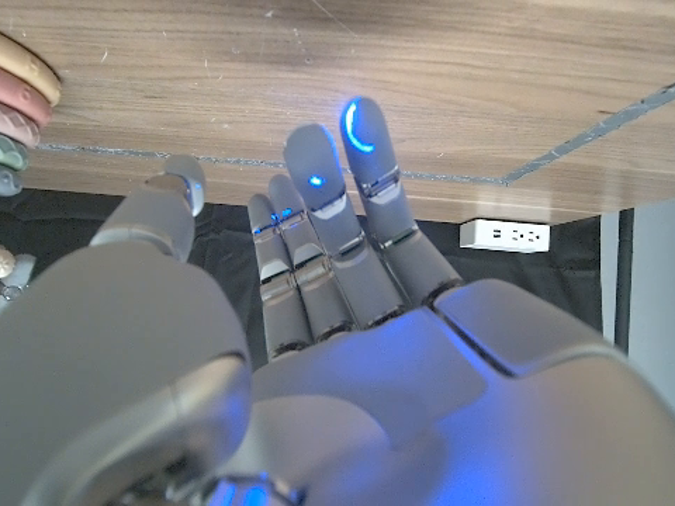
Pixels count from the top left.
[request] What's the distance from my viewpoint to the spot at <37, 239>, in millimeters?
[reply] roughly 626 millimeters
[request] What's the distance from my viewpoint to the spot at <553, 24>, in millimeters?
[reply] roughly 158 millimeters
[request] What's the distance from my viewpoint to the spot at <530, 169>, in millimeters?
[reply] roughly 341 millimeters
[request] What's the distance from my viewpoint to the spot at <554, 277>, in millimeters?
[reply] roughly 624 millimeters
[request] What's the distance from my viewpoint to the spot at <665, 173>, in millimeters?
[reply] roughly 326 millimeters
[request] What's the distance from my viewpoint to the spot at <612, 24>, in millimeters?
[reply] roughly 157 millimeters
